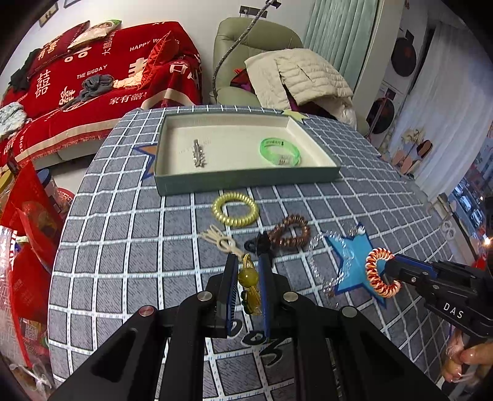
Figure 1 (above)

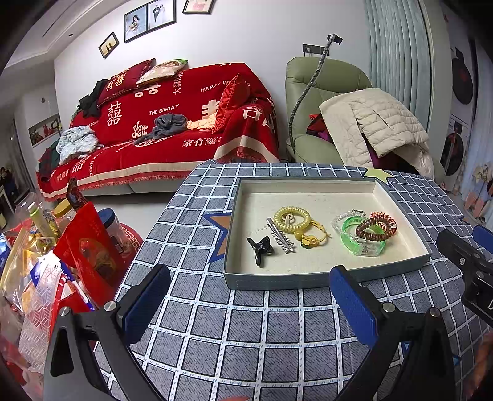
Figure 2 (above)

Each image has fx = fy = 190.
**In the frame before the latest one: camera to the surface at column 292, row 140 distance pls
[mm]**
around 395 mm

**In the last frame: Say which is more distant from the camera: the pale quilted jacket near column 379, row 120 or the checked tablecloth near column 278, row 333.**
the pale quilted jacket

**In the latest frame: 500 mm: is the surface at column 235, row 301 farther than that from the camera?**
no

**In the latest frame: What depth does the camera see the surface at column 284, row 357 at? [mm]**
around 142 mm

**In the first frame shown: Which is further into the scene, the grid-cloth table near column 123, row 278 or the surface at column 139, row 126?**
the surface at column 139, row 126

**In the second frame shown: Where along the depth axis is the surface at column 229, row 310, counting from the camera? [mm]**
around 188 mm

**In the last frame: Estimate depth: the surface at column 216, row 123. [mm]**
around 1071 mm

